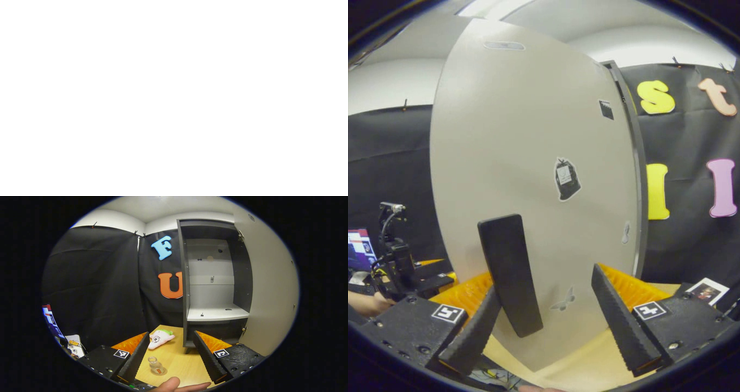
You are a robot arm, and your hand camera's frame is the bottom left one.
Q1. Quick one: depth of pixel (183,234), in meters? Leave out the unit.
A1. 0.385

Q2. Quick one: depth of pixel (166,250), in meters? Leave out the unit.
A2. 0.828

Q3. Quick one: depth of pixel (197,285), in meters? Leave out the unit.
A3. 0.581

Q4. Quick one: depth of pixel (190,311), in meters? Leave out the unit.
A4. 0.466

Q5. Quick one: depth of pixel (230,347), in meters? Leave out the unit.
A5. 0.064

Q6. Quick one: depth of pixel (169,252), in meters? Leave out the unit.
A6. 0.825

